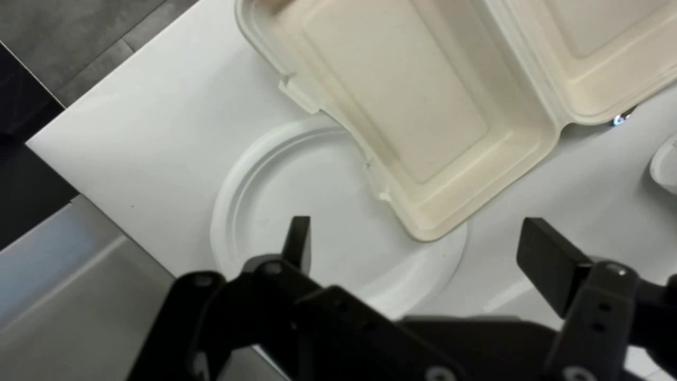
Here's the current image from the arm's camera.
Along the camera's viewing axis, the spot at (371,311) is 0.089 m out.
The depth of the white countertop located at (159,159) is 0.329 m.
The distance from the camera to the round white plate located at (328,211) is 0.357 m.
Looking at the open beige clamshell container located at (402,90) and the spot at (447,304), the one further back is the spot at (447,304).
